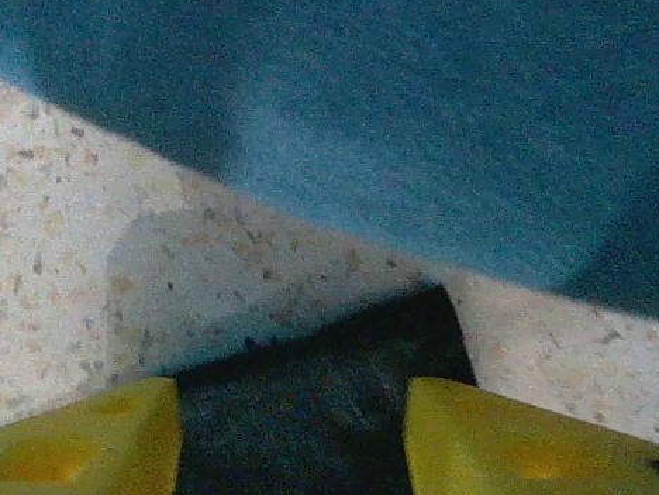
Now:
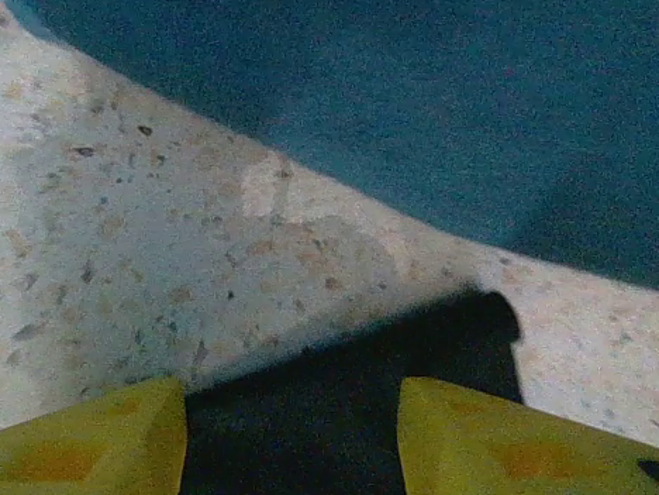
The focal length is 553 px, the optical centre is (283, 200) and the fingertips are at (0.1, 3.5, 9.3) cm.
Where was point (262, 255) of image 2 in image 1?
[197, 247]
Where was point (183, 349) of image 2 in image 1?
[130, 335]
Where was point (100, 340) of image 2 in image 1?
[54, 326]
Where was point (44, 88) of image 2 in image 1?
out of view
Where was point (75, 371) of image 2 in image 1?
[35, 354]
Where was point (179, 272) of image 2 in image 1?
[120, 263]
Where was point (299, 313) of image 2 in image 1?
[239, 304]
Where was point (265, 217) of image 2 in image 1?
[196, 210]
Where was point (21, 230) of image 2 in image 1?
out of view
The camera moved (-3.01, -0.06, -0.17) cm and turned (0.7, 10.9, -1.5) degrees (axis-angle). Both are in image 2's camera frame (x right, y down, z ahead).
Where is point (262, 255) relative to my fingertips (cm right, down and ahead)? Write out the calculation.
In image 1: (197, 247)
Lens distortion: small
With the camera's turn undone = (197, 247) rotated by (-0.7, -10.9, 1.5) degrees = (83, 253)
Disparity in x = 83 − 262 = -179 px
Pixels from centre = 83 − 283 = -200 px
Depth = (focal length × move right − pixels from centre × move ahead) ÷ disparity = (553 × (-3.01) − (-200) × (-0.17)) ÷ (-179) = (-1664.53 − 34) ÷ (-179) = -1698.53 ÷ (-179) = 9.5 cm
Right of the camera = (x − centre x) × depth ÷ focal length = (262 − 283) × 9.5 ÷ 553 = -0.4 cm
Down from the camera = (y − centre y) × depth ÷ focal length = (255 − 200) × 9.5 ÷ 553 = 0.9 cm
Offset = (right, down, depth) − fingertips = (-0.4, 0.9, 9.5) − (0.1, 3.5, 9.3) = (-0.5, -2.6, 0.2) cm
If I closed now, would that point be between the fingertips? no
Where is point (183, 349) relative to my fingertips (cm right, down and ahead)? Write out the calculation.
In image 1: (130, 335)
Lens distortion: small
With the camera's turn undone = (130, 335) rotated by (-0.7, -10.9, 1.5) degrees = (4, 347)
Disparity in x = 4 − 183 = -179 px
Pixels from centre = 4 − 283 = -279 px
Depth = (focal length × move right − pixels from centre × move ahead) ÷ disparity = (553 × (-3.01) − (-279) × (-0.17)) ÷ (-179) = (-1664.53 − 47.43) ÷ (-179) = -1711.96 ÷ (-179) = 9.6 cm
Right of the camera = (x − centre x) × depth ÷ focal length = (183 − 283) × 9.6 ÷ 553 = -1.7 cm
Down from the camera = (y − centre y) × depth ÷ focal length = (349 − 200) × 9.6 ÷ 553 = 2.6 cm
Offset = (right, down, depth) − fingertips = (-1.7, 2.6, 9.6) − (0.1, 3.5, 9.3) = (-1.8, -0.9, 0.3) cm
If I closed now, would that point be between the fingertips? maybe
